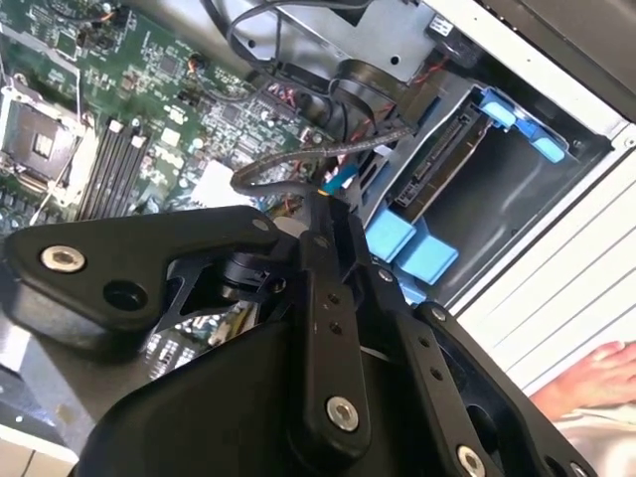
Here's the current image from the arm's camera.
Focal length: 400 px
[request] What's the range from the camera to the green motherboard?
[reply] About 33.2 centimeters
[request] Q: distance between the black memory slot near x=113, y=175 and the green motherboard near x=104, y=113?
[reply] About 5.5 centimeters
